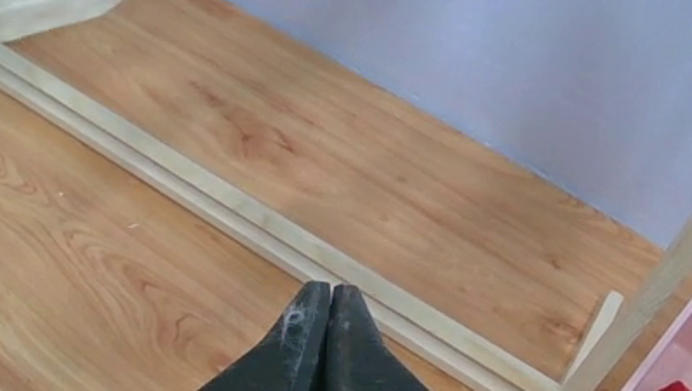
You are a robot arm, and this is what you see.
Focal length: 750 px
From this vantage point, how far off is point (336, 99)? (in millimeters) A rough figure will do.
728 millimeters
From this vantage point, how far off is point (89, 296)? (in millimeters) A rough figure will do.
530 millimeters
From this vantage point, how far off is point (214, 108)? (in millimeters) A rough figure will do.
690 millimeters
From this vantage point, how far off is point (614, 331)? (in millimeters) A rough figure will do.
425 millimeters
